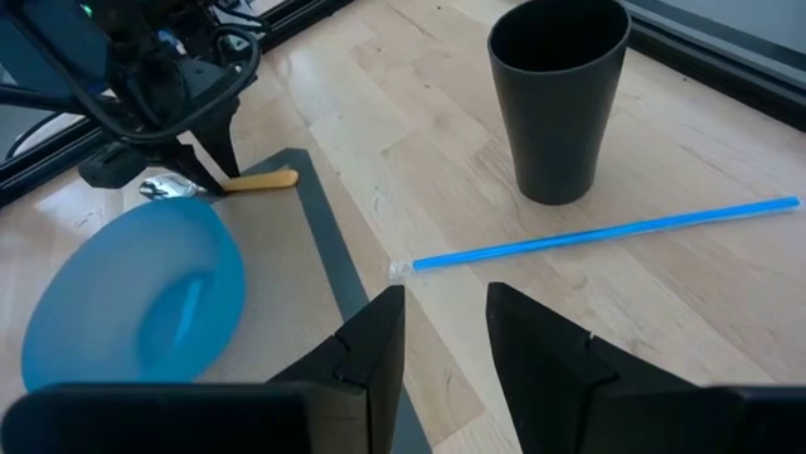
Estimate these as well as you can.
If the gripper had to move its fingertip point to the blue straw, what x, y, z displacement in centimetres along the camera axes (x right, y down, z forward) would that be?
23.2, -3.4, 15.4
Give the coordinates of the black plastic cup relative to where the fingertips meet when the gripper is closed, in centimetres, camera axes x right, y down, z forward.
9.0, -14.3, 15.5
